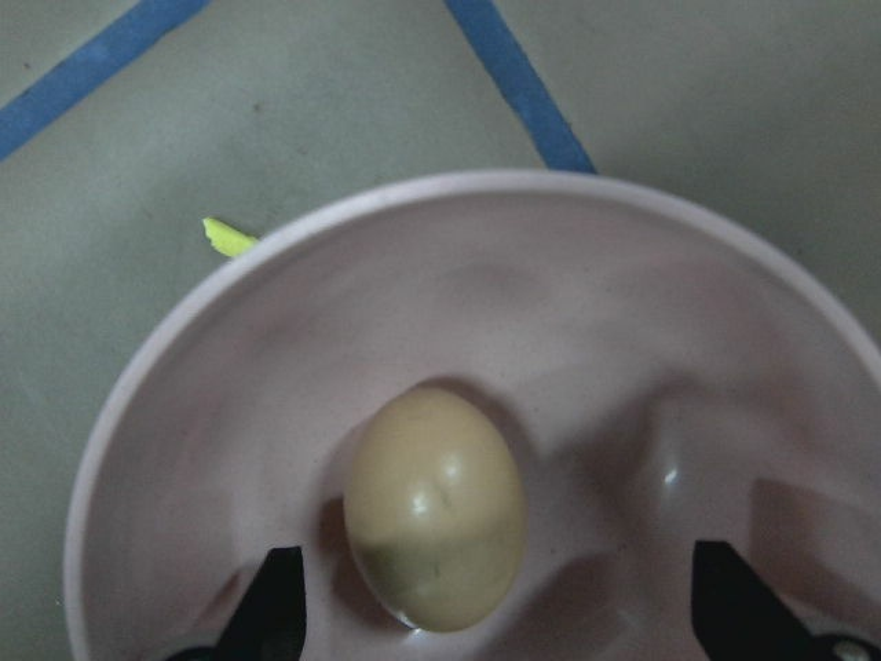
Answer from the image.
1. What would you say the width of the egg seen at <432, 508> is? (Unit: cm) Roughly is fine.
~4 cm
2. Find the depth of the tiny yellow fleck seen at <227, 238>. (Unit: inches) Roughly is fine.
~6 in
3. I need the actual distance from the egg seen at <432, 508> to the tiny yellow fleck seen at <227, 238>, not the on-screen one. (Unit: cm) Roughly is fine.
~9 cm
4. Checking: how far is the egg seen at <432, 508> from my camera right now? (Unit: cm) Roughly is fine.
~14 cm
